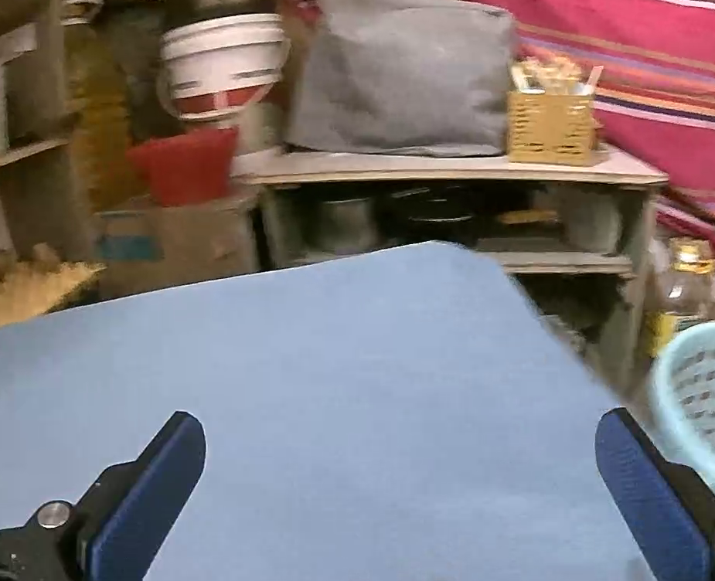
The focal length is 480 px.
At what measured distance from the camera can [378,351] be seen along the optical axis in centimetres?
42.5

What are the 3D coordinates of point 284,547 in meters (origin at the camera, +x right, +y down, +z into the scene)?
(-0.045, 0.151, 0.251)

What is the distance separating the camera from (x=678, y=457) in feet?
0.82

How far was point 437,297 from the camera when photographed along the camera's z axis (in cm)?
50.6

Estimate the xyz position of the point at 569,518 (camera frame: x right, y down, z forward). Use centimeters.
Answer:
(12.3, 13.7, 24.0)

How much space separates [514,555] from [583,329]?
100.0 cm

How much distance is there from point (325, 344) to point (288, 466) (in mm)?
151

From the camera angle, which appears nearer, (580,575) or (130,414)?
(580,575)

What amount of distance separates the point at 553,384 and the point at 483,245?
65.3cm

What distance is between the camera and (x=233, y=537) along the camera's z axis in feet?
0.85

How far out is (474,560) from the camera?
22.9cm

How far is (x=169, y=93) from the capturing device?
1.02 meters

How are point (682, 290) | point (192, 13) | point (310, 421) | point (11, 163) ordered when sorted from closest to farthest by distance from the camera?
point (310, 421)
point (11, 163)
point (192, 13)
point (682, 290)

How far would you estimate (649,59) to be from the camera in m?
0.92

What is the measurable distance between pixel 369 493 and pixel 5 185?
40.35 inches

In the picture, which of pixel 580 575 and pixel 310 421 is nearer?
pixel 580 575

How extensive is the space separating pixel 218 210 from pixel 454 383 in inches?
22.69

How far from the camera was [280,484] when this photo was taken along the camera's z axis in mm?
297

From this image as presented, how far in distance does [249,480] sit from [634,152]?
117.3cm

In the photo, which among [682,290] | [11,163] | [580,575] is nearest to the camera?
[580,575]

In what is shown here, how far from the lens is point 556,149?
783mm

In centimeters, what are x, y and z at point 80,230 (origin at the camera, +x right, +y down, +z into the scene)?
(-55.8, -11.6, 83.6)

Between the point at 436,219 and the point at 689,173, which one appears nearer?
the point at 436,219
